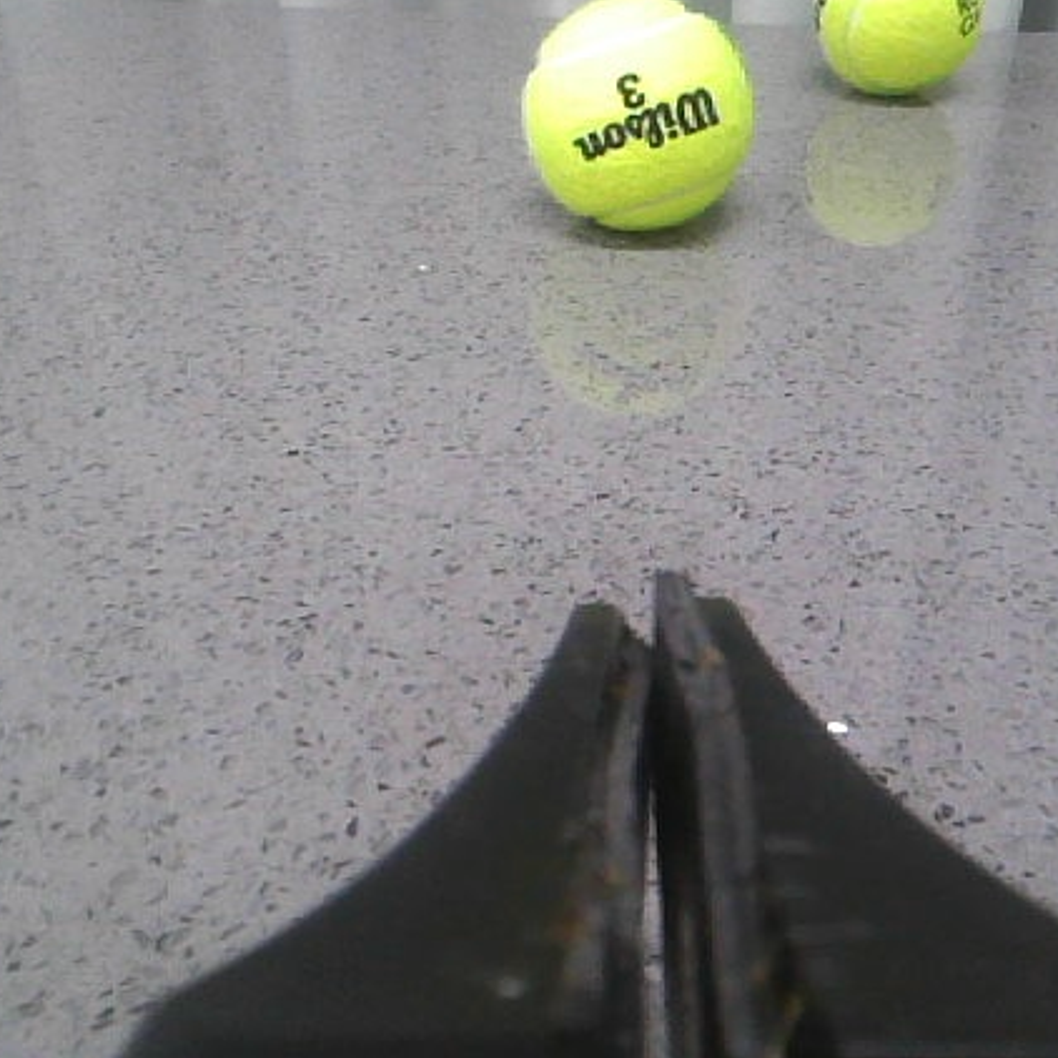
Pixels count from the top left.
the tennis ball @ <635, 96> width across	6.5 cm.
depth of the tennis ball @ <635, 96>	34.3 cm.
